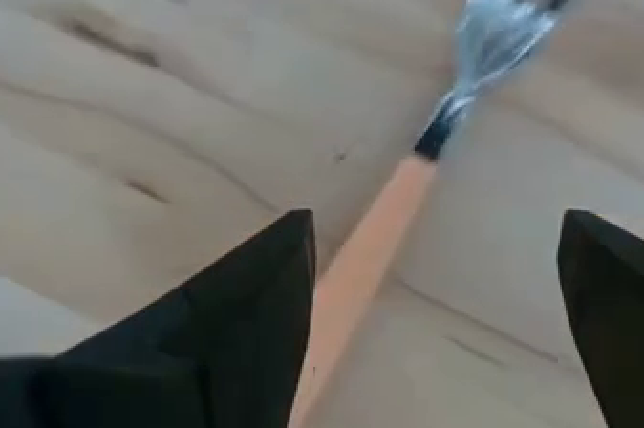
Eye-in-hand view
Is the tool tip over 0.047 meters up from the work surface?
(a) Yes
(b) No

a

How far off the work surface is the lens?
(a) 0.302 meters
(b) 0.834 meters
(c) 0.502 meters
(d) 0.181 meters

d

